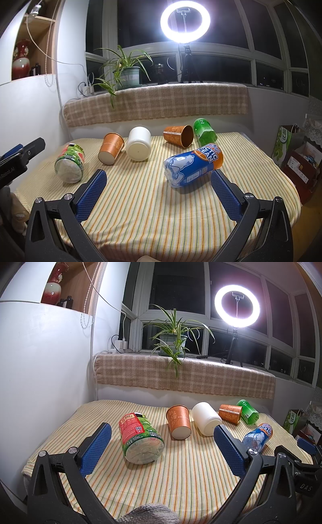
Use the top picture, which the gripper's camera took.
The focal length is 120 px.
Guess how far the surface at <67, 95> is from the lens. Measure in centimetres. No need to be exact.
~57 cm

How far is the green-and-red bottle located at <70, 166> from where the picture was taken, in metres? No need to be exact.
~0.24 m

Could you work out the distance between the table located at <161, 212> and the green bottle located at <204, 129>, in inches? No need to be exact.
~11 in

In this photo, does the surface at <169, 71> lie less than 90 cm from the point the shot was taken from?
no

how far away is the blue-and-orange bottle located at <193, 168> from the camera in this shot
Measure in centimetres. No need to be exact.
~22 cm

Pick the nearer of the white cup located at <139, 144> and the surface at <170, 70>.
the white cup located at <139, 144>

